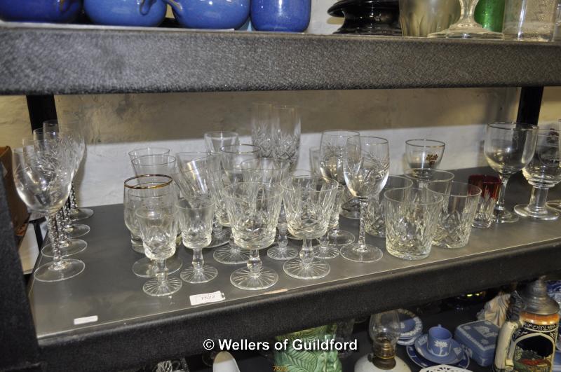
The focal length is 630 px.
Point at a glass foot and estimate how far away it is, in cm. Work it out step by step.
Pixel: (59, 270)
Endpoints: (33, 275), (85, 265)
Apparent size = √((85 − 33)² + (275 − 265)²) = 53 px
Physical size ≈ 6.7 cm
Depth = focal length × physical size ÷ apparent size = 630 × 6.7 ÷ 53 = 79.6 cm
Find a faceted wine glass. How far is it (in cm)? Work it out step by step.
Pixel: (365, 186)
Endpoints: (360, 261), (367, 136)
Apparent size = √((367 − 360)² + (261 − 136)²) = 125 px
Physical size ≈ 17.4 cm
Depth = focal length × physical size ÷ apparent size = 630 × 17.4 ÷ 125 = 87.7 cm
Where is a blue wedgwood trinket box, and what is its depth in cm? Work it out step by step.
Pixel: (478, 340)
Endpoints: (467, 323), (492, 363)
Apparent size = √((492 − 467)² + (363 − 323)²) = 47 px
Physical size ≈ 8.0 cm
Depth = focal length × physical size ÷ apparent size = 630 × 8.0 ÷ 47 = 107.2 cm
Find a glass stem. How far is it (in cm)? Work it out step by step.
Pixel: (55, 242)
Endpoints: (50, 214), (58, 269)
Apparent size = √((58 − 50)² + (269 − 214)²) = 56 px
Physical size ≈ 7.2 cm
Depth = focal length × physical size ÷ apparent size = 630 × 7.2 ÷ 56 = 81.0 cm
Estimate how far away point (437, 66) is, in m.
0.732
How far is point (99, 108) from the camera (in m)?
0.975
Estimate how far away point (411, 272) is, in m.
0.799
